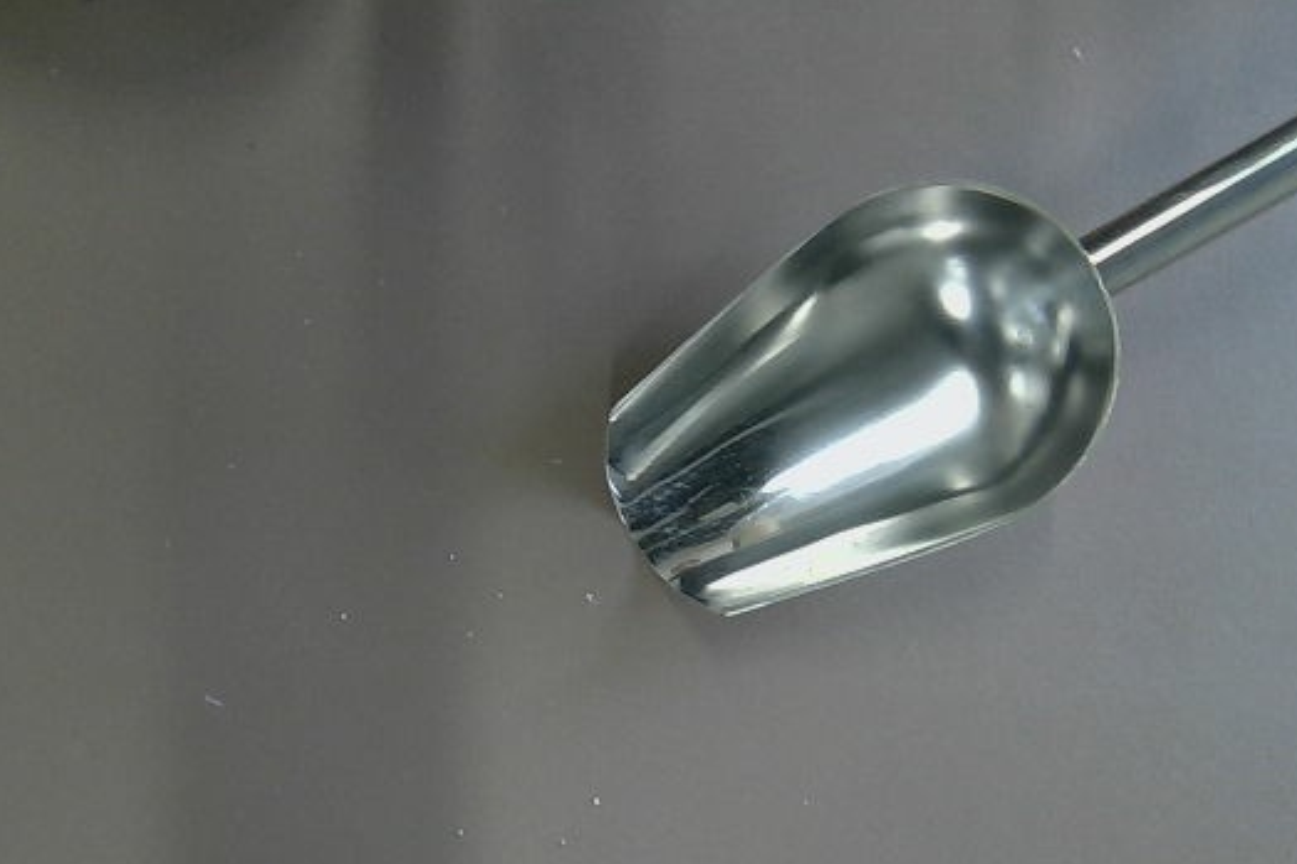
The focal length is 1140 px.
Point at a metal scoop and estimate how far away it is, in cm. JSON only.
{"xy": [904, 384], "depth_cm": 32.8}
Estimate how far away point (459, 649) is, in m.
0.352
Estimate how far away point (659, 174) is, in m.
0.350
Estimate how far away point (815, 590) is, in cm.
35.5
